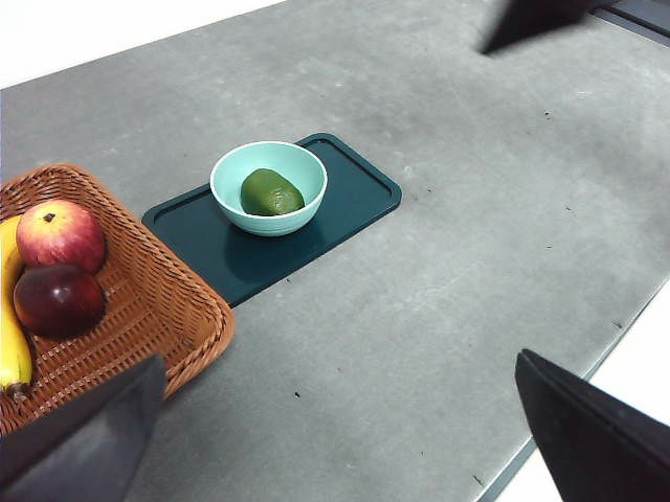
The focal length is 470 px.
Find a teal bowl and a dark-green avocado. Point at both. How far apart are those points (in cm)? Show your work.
Teal bowl: at (302, 167), depth: about 51.9 cm
Dark-green avocado: at (272, 194), depth: about 48.8 cm
Difference across the image: about 4.2 cm
Depth difference = 51.9 - 48.8 = 3.1 cm
Straight-line distance = sqrt(difference across the image^2 + depth difference^2) = sqrt(4.2^2 + 3.1^2) = 5.2 cm
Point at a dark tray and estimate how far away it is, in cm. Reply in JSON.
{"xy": [357, 199], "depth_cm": 55.5}
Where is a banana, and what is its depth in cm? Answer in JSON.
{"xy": [9, 334], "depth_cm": 38.3}
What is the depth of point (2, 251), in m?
0.430
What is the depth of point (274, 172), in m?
0.519
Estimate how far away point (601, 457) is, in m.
0.087
